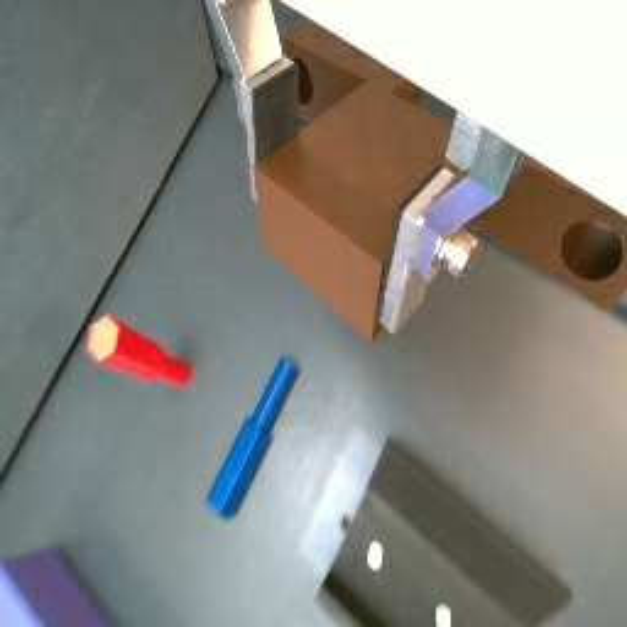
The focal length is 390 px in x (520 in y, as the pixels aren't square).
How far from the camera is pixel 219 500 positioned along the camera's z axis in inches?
11.09

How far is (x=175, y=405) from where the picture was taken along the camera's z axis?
12.84 inches

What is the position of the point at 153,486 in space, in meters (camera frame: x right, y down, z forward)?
(-0.127, 0.105, 0.315)

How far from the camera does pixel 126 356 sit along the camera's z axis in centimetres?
24.3

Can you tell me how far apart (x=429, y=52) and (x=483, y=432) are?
25.1 cm

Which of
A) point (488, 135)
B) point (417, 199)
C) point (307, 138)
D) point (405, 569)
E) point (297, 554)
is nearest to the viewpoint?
point (488, 135)

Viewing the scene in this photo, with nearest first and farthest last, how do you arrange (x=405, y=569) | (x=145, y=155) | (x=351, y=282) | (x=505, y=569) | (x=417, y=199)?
(x=417, y=199) → (x=351, y=282) → (x=505, y=569) → (x=405, y=569) → (x=145, y=155)

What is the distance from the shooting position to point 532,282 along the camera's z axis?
0.950ft

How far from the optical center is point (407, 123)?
17.4 cm

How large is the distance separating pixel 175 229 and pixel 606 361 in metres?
0.360

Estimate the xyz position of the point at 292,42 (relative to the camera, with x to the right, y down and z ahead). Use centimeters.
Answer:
(-0.8, -11.9, 22.0)

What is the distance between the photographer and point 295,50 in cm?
22.1

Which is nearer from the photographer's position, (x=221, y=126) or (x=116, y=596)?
(x=116, y=596)

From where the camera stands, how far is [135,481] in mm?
319

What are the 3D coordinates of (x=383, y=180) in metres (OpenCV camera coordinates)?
(0.031, -0.041, 0.154)

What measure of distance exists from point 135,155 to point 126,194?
0.029 meters

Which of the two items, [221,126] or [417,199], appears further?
[221,126]

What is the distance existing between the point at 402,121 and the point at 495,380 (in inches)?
6.90

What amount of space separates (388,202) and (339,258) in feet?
0.084

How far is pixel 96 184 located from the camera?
0.342m

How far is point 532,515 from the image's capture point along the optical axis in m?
0.258

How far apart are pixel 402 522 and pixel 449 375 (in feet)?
0.287

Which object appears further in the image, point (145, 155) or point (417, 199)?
point (145, 155)
